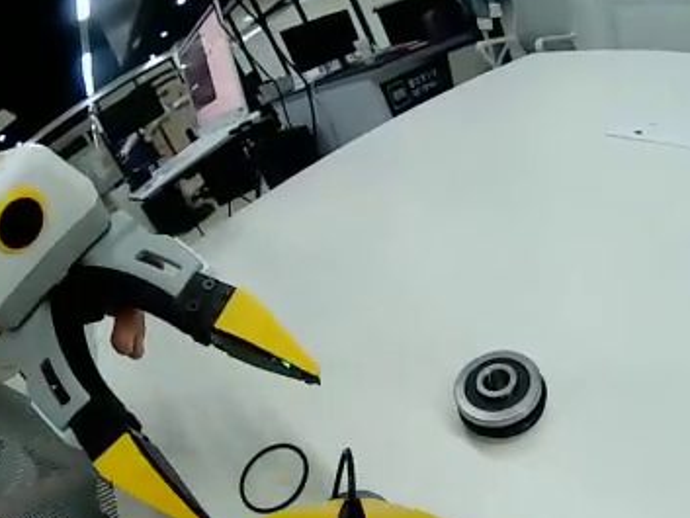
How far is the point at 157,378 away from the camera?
0.331m

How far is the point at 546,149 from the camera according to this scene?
15.84 inches

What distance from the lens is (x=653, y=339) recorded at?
16.8 centimetres

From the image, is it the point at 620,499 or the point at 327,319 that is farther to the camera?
the point at 327,319

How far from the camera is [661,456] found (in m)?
0.120

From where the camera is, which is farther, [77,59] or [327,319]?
[77,59]

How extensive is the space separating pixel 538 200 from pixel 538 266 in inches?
3.78

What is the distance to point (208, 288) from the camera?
16.6 centimetres

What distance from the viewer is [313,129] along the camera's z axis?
8.428ft

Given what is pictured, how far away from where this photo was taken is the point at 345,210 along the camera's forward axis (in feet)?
1.532

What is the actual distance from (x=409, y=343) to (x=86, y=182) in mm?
198

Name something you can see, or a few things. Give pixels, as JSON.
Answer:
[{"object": "rubber ring", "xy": [345, 481]}, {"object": "loose ring", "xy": [276, 477]}]

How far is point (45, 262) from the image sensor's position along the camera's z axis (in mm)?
147

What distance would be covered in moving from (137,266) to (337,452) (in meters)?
0.135

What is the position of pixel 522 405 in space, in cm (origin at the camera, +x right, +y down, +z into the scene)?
(7.7, 6.1, 15.7)

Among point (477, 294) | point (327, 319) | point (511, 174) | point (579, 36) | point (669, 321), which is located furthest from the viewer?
point (579, 36)

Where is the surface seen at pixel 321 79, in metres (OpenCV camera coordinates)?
(-0.145, -1.170, 2.505)

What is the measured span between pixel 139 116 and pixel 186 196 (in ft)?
3.143
